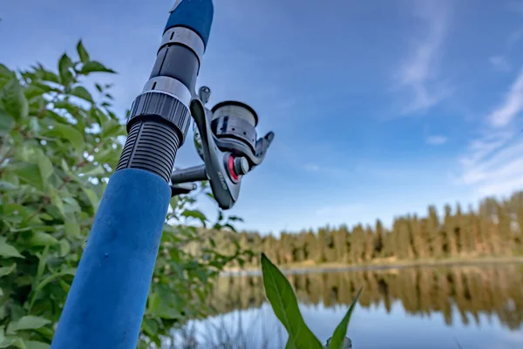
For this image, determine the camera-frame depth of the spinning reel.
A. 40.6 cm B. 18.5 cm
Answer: A.
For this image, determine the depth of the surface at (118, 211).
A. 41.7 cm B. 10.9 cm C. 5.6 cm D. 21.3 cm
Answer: D.
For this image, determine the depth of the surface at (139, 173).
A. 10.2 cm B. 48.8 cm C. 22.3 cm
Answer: C.
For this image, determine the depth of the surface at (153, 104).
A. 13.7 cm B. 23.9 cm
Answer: B.
